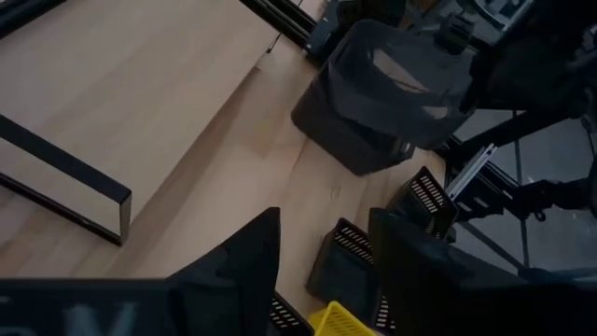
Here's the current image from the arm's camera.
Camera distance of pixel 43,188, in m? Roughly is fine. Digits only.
0.28
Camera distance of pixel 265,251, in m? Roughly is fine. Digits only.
0.08
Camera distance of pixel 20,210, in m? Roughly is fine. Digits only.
0.29
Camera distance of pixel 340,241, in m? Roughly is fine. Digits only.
0.46
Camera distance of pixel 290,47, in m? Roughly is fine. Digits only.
0.58
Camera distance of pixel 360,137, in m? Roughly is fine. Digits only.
0.48
